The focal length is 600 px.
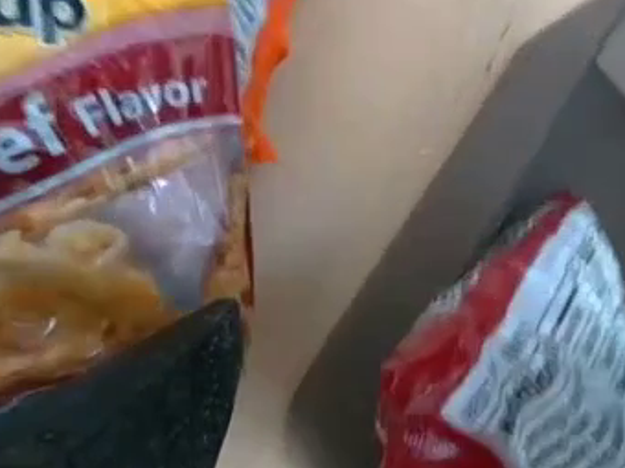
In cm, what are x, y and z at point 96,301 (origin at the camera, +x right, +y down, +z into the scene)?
(-3.7, 1.2, 10.8)

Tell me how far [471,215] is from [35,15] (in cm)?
14.2

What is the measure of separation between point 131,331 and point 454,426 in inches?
2.60

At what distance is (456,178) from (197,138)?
0.354 ft

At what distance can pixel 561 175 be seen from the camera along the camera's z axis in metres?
0.21

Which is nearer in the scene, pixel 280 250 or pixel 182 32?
pixel 182 32

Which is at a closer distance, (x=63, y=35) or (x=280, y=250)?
(x=63, y=35)

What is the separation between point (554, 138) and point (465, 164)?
0.04 meters

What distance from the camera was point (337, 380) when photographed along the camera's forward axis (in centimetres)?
18.3

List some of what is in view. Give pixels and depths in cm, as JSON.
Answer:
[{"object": "red-white packet", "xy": [546, 395], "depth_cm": 12.0}]

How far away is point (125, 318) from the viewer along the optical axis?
0.11 m

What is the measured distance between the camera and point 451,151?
0.639ft

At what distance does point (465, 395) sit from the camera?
120mm

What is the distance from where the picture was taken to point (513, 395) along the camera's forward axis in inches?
4.72

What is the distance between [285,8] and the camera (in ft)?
0.51

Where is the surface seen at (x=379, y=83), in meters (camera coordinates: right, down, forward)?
(0.021, -0.047, 0.186)

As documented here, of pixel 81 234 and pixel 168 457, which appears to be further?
pixel 81 234

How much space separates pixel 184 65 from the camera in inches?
4.27
